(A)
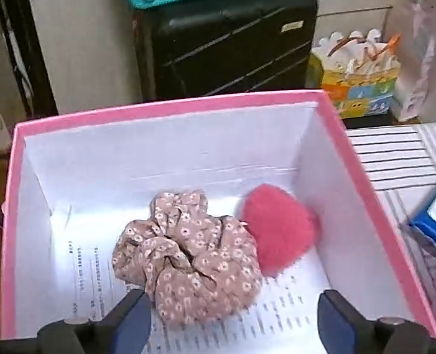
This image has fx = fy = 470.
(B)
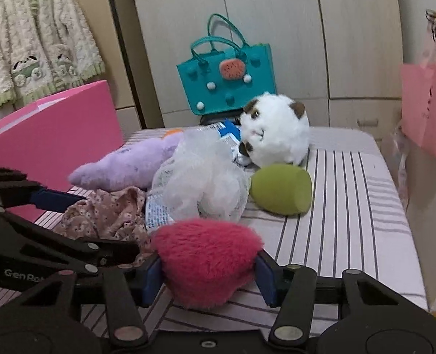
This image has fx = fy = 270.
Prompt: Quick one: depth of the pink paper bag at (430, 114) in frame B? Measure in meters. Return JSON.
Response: {"result_m": 0.58}

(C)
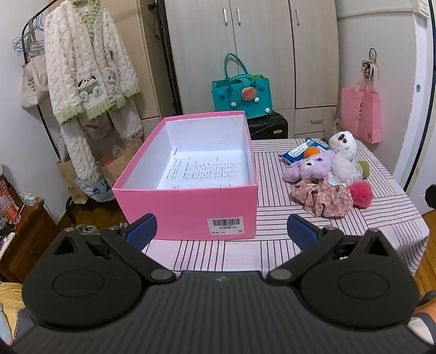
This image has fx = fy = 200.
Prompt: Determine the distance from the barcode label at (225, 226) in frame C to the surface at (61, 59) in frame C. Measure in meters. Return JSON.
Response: {"result_m": 0.86}

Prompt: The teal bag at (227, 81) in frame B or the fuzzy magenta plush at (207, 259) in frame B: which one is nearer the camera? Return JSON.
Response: {"result": "fuzzy magenta plush"}

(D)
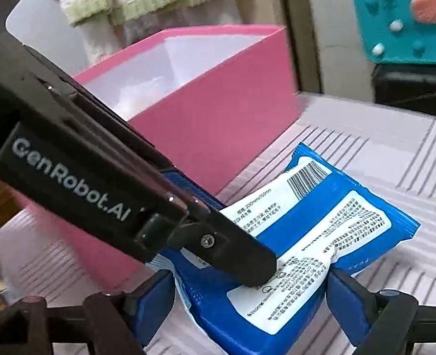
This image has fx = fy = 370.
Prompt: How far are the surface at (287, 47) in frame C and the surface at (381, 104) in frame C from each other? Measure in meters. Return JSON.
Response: {"result_m": 0.61}

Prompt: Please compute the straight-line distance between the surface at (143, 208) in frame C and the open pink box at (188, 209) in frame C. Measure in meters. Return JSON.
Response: {"result_m": 0.07}

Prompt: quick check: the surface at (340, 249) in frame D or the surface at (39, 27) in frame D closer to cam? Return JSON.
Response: {"result": "surface at (340, 249) in frame D"}

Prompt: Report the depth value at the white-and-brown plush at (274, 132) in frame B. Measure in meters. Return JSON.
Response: {"result_m": 0.23}

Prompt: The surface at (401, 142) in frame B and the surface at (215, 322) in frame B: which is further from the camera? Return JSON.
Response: {"result": "surface at (401, 142) in frame B"}

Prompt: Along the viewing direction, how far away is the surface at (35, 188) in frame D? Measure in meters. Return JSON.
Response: {"result_m": 0.08}

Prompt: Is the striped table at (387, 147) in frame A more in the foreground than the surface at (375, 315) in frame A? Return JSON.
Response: {"result": false}

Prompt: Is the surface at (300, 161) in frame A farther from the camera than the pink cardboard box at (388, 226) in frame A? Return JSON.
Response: {"result": true}

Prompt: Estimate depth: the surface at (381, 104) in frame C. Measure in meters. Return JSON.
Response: {"result_m": 0.73}

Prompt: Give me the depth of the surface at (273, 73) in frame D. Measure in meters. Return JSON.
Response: {"result_m": 0.35}

